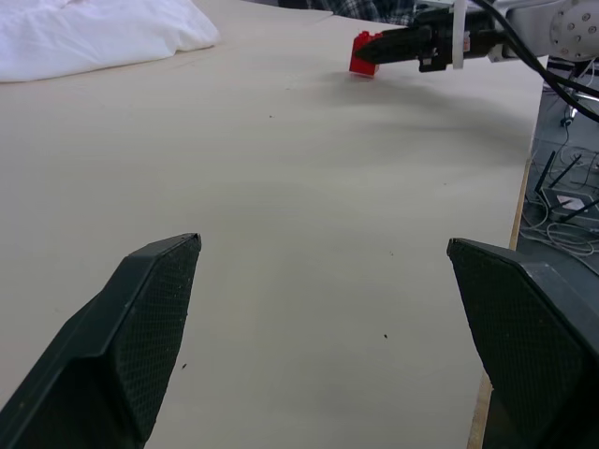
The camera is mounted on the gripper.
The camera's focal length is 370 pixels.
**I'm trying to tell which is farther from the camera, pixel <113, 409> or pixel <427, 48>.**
Pixel <427, 48>.

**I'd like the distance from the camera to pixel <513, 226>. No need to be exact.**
228 mm.

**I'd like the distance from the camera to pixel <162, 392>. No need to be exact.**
75 mm.

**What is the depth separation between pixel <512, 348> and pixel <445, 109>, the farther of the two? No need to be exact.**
291 mm.

